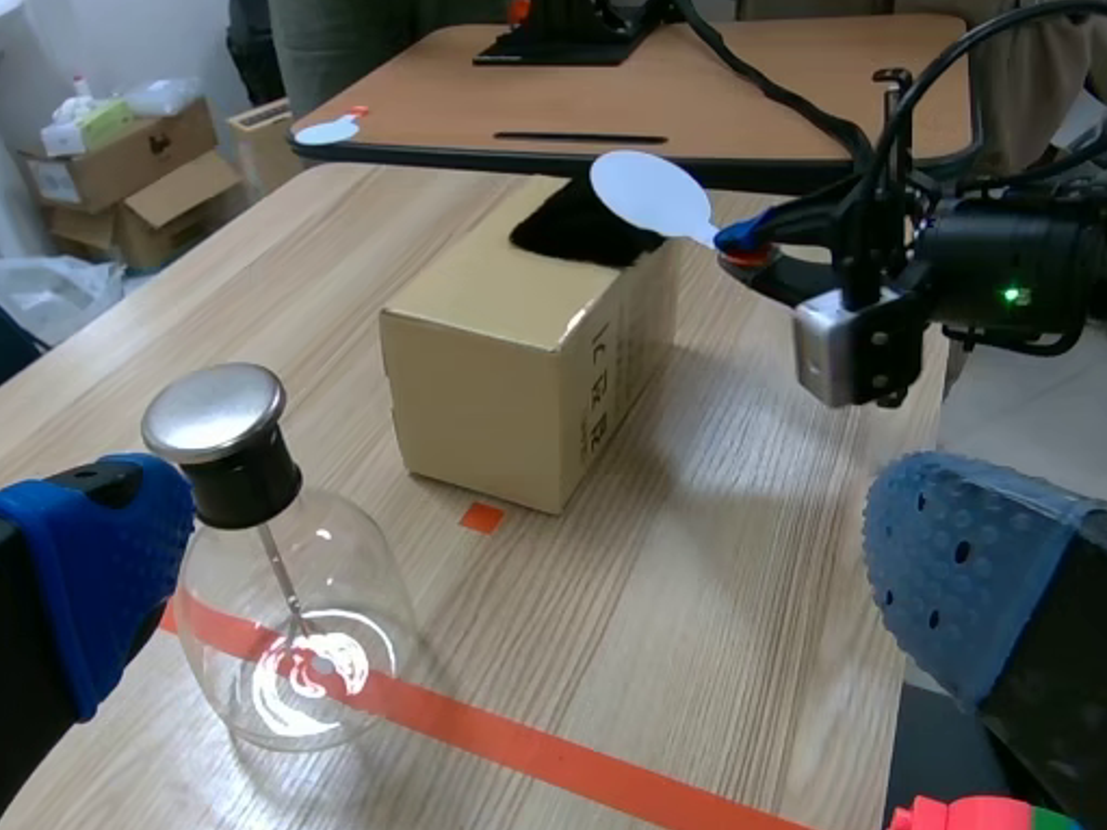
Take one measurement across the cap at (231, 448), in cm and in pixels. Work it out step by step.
Real size ≈ 5.8 cm
Endpoints: (193, 372), (266, 518)
Size in pixels = √((266 - 193)² + (518 - 372)²) = 163 px
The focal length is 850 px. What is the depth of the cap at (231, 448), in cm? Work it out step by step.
Depth = focal length · real size / size in pixels = 850 · 5.8 / 163 = 30.2 cm
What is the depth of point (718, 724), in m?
0.34
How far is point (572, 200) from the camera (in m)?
0.47
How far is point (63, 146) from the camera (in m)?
2.03
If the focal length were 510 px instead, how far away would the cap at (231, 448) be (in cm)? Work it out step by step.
Depth = focal length · real size / size in pixels = 510 · 5.8 / 163 = 18.1 cm
